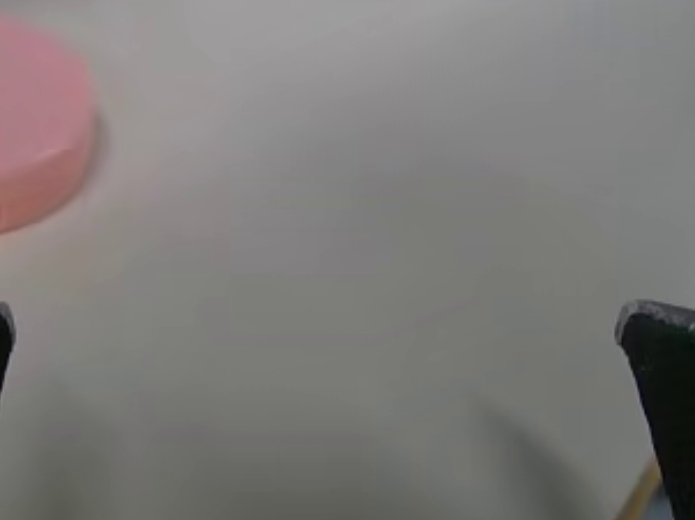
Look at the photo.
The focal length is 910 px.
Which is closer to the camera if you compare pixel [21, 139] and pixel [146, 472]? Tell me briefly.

Pixel [146, 472], it seems.

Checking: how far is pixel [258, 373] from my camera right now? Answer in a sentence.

Pixel [258, 373] sits about 15.7 cm away.

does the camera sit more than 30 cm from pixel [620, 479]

No

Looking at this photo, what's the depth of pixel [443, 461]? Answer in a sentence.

It's about 15.7 cm away.

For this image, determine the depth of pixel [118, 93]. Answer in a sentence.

The camera is 20.3 cm from pixel [118, 93].

